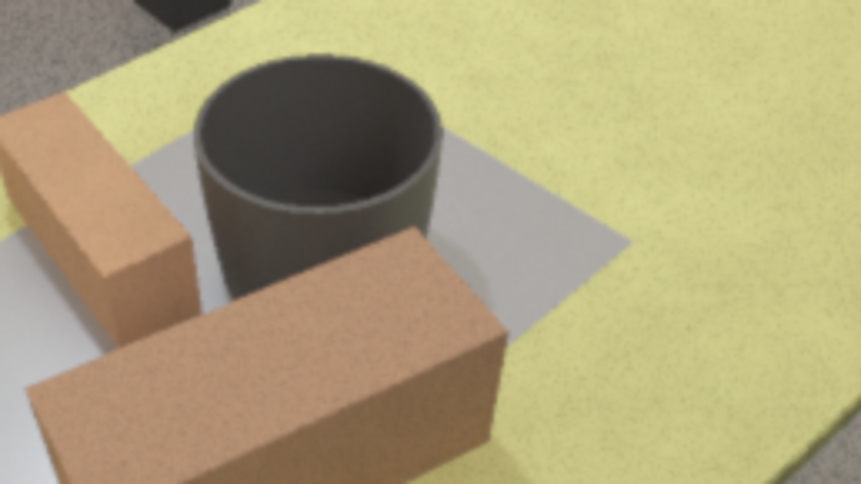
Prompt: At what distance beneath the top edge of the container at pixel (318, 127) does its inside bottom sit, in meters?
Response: 0.093

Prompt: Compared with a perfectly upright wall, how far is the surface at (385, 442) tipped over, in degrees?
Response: 0

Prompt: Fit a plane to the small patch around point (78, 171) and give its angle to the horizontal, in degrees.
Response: 0

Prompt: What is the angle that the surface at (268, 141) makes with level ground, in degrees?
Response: 86

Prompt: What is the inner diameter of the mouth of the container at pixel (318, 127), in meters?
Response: 0.123

